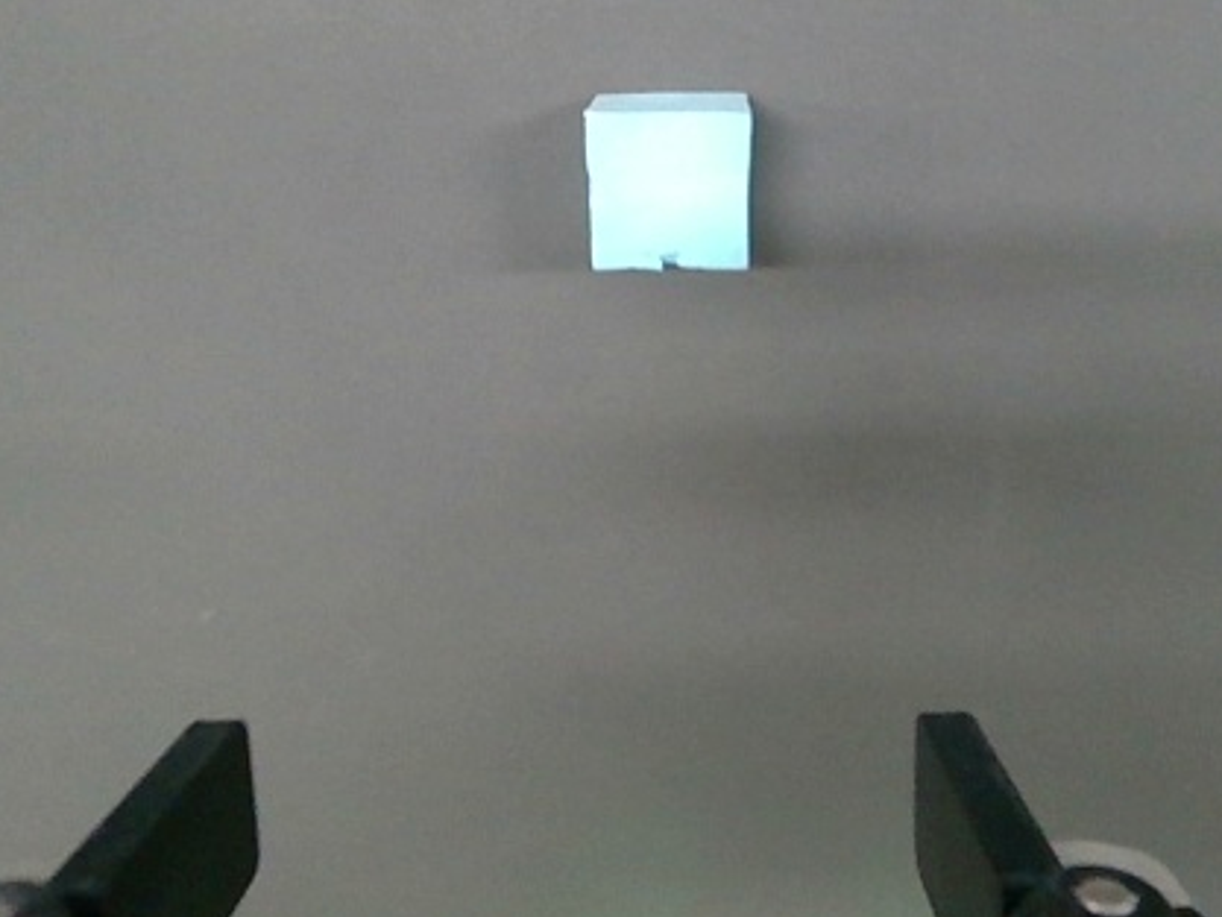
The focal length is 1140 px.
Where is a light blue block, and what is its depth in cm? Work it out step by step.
Pixel: (666, 156)
Opposite edges: (590, 180), (748, 180)
Span in the image = 748 − 590 = 158 px
True span ≈ 5.7 cm
Distance = focal length × true span ÷ span in the image = 1140 × 5.7 ÷ 158 = 41.1 cm
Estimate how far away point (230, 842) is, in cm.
14.5
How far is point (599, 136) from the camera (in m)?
0.41
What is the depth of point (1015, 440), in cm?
51.0
